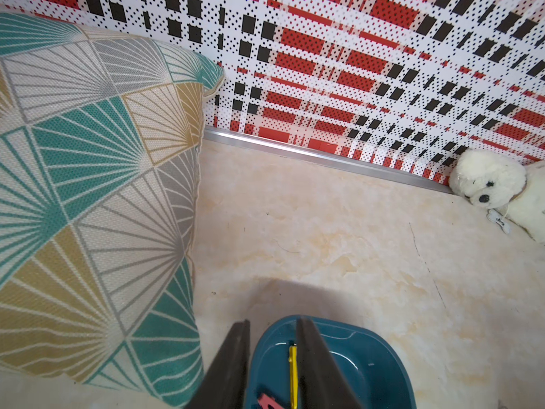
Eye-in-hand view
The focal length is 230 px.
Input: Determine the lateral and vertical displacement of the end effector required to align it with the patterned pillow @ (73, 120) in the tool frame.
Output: left: 15.1 cm, up: 6.1 cm
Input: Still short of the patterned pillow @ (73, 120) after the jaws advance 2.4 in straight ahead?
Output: yes
